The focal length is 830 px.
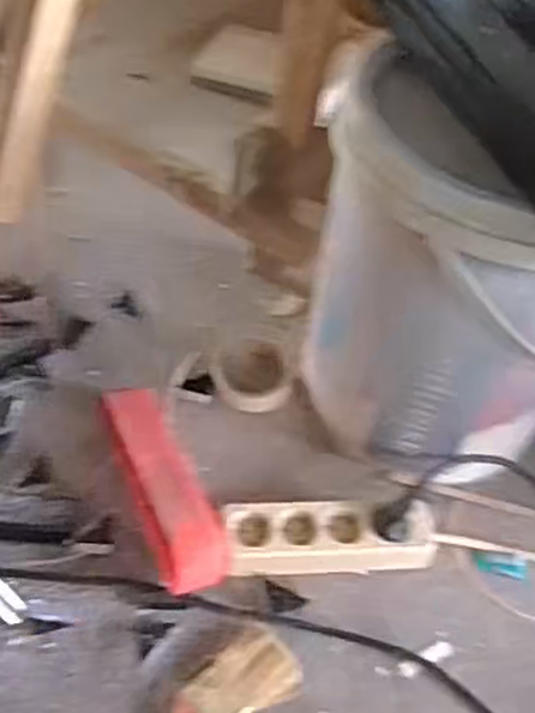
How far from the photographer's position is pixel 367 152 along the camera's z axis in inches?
26.43

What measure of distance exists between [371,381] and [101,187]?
0.50m

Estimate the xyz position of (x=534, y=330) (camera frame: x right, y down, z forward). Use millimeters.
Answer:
(221, -23, 701)

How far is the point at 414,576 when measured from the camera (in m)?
0.81

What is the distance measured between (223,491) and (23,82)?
0.47 metres

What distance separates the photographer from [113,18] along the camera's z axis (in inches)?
71.03

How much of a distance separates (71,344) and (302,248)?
293mm

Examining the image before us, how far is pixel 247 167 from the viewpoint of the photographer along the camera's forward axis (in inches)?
37.18

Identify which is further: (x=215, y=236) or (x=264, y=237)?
(x=215, y=236)

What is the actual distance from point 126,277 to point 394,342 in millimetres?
497

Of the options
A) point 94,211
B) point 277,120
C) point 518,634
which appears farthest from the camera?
point 94,211

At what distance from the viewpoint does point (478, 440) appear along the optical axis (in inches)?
31.74

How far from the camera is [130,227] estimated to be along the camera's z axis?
3.670ft

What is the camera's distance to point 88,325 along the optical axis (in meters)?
0.95

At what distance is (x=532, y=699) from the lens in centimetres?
74.6

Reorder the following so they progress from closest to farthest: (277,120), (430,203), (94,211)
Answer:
(430,203), (277,120), (94,211)

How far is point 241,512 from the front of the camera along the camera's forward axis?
0.80 m

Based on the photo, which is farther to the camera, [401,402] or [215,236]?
[215,236]

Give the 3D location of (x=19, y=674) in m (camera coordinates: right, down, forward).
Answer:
(-0.205, 0.262, 0.695)

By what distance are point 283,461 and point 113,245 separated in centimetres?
40.8

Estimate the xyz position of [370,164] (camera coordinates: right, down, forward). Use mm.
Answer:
(83, -156, 670)

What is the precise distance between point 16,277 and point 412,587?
0.54 metres

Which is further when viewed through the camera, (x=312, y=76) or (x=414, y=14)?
(x=312, y=76)
